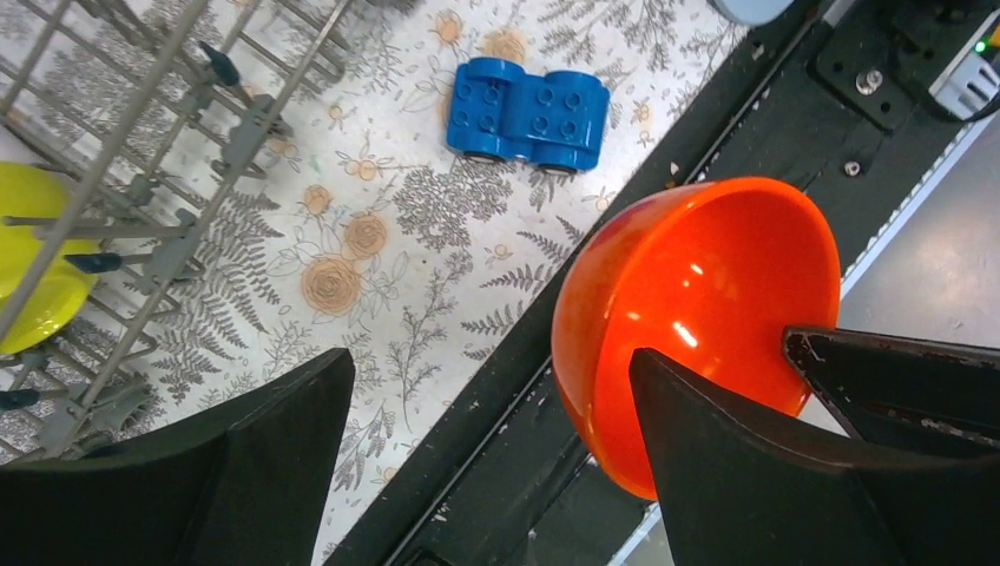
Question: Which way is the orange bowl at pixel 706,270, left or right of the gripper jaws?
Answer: right

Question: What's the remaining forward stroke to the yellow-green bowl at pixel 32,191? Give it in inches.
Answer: 4.4

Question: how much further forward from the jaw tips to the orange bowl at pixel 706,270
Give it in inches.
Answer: 2.0

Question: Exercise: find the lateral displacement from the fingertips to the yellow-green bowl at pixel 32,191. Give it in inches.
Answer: 8.9 left

